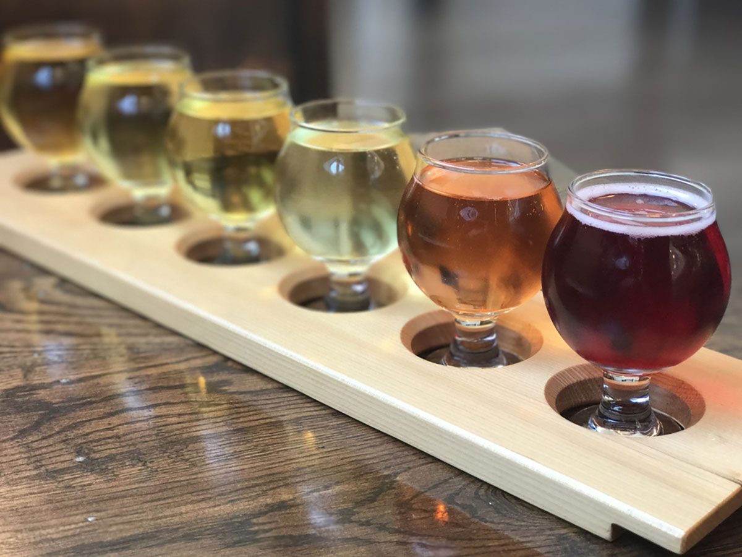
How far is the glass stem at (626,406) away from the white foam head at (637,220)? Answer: Approximately 7.9 cm.
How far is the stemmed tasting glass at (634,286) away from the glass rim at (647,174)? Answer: Approximately 5.8 cm.
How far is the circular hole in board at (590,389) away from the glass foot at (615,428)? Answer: Approximately 3.7 cm.
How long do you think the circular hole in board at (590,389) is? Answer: 6.3 cm or so.
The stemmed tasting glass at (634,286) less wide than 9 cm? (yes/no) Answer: yes
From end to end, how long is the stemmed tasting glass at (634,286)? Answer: Probably 9.4 cm.
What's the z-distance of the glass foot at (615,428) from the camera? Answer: 56.4 cm, roughly.
